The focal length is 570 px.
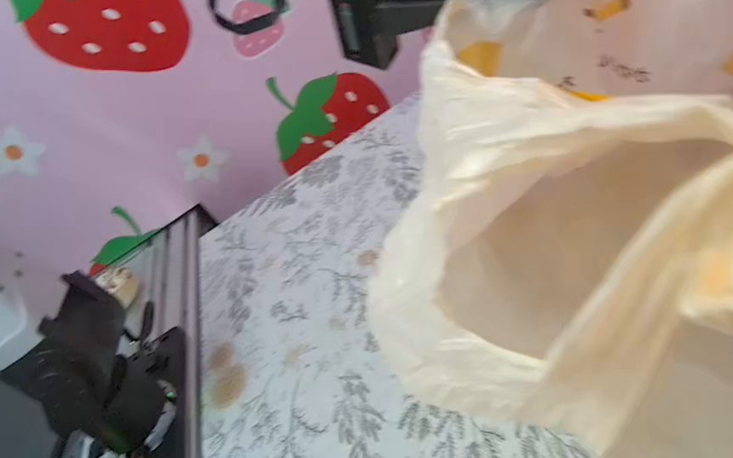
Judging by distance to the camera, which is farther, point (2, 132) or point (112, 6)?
point (2, 132)

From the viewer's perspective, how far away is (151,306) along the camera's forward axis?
1.994 feet

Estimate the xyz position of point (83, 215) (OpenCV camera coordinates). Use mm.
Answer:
(-364, -20, 761)

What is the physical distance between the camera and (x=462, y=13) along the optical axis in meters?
0.25

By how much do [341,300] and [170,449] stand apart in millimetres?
183

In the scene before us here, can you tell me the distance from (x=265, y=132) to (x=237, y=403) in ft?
1.18

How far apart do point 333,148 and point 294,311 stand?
0.767ft

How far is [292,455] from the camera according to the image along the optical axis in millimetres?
449

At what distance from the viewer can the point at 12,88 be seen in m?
0.66

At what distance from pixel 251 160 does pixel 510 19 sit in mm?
568

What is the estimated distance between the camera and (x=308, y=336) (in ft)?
1.71

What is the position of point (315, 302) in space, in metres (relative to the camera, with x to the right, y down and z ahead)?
(-0.046, 0.062, 0.546)

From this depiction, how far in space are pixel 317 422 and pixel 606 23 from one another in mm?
337

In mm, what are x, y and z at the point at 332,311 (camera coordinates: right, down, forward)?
(-29, 68, 528)

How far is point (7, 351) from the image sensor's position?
420 mm

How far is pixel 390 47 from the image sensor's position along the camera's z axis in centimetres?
28.7

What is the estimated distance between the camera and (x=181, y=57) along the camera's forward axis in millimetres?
683

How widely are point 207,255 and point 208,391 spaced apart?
0.20m

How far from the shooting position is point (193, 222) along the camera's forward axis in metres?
0.77
